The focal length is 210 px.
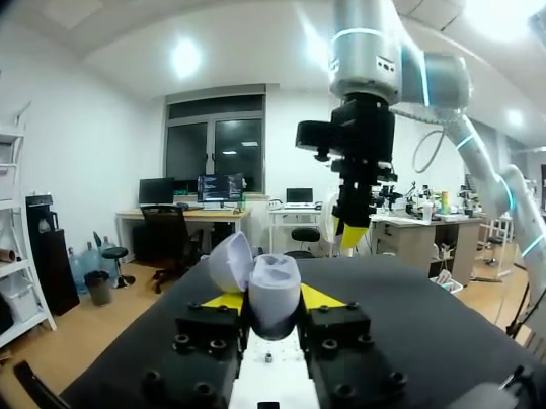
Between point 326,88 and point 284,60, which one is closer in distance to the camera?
point 284,60

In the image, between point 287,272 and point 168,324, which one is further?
point 168,324

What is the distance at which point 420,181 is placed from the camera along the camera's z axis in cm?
246.5

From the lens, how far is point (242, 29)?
1478mm

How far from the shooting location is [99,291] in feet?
4.192

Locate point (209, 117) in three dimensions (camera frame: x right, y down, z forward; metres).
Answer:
(-0.969, -1.318, 2.954)

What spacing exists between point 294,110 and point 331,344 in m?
3.035

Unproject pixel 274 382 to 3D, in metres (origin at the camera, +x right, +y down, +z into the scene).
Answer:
(0.001, 0.217, 0.193)

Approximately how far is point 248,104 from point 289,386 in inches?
126.70

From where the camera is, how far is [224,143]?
297.1cm

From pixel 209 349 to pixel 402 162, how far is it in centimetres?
308.5

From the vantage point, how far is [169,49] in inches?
62.69

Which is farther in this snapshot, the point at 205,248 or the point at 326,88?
the point at 326,88

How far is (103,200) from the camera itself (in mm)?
1928

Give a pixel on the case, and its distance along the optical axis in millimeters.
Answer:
(274, 285), 94 millimeters

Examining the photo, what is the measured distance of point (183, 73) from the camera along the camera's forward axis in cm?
216.9

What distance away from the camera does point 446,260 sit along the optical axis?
1319 mm

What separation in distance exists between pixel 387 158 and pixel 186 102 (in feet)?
11.511
